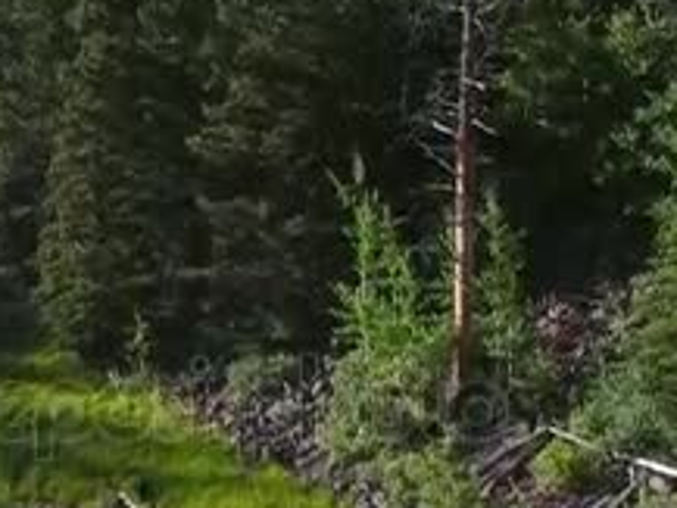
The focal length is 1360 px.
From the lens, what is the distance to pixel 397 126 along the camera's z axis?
111 ft

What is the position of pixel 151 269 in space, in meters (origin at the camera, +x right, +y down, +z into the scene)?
(-4.81, 0.40, 34.67)

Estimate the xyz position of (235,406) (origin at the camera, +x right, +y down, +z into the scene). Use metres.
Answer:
(-2.32, 3.41, 30.39)

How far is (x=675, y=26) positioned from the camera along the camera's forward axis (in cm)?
3140

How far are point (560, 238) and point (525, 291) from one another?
2023mm

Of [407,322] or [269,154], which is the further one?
[269,154]

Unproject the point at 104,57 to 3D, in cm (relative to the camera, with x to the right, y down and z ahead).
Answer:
(-591, -496, 3385)

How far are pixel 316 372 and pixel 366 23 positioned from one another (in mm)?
8681

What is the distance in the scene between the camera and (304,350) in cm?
3140

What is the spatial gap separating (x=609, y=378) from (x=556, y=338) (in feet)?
11.6

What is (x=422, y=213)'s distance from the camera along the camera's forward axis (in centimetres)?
3293

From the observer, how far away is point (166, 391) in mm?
32210

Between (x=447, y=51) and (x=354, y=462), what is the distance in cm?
1258

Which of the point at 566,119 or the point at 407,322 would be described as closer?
the point at 407,322

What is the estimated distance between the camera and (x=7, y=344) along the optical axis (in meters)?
37.7

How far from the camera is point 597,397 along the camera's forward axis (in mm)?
24258

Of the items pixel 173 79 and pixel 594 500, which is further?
pixel 173 79

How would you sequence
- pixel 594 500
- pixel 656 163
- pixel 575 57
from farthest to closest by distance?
pixel 575 57 → pixel 656 163 → pixel 594 500

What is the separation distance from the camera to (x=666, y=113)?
28798mm

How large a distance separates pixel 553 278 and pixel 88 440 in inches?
428

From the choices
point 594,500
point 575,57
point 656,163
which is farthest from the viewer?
point 575,57

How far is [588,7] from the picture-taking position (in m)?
34.9

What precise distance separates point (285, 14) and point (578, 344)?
10.5m
